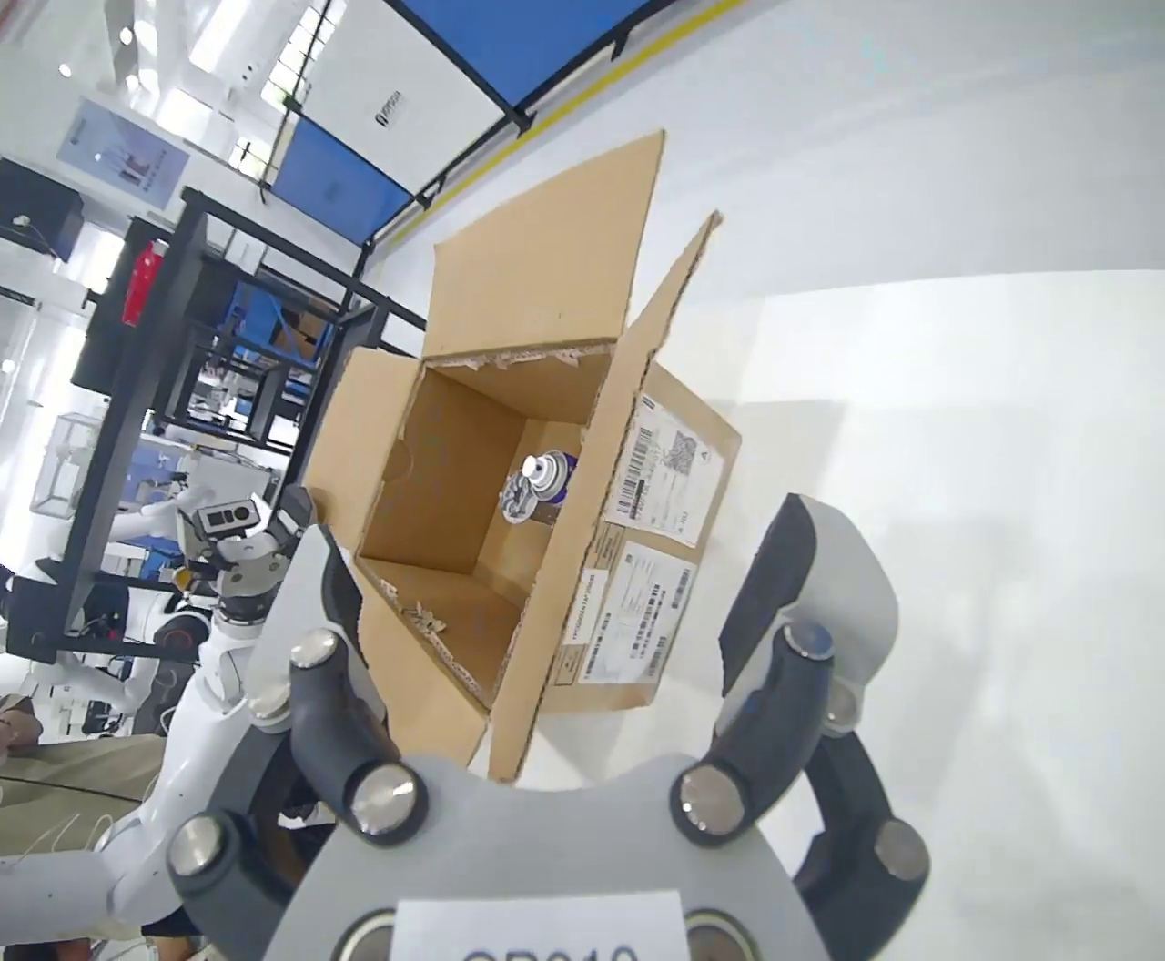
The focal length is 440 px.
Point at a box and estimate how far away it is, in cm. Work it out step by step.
Location: (487, 619)
Opposite edges: (468, 227), (636, 705)
Span in the image = √((636 - 468)² + (705 - 227)²) = 507 px
True span ≈ 44.6 cm
Distance = focal length · true span / span in the image = 440 · 44.6 / 507 = 38.7 cm
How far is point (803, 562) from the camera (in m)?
0.078
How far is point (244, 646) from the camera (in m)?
0.497
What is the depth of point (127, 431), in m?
0.741
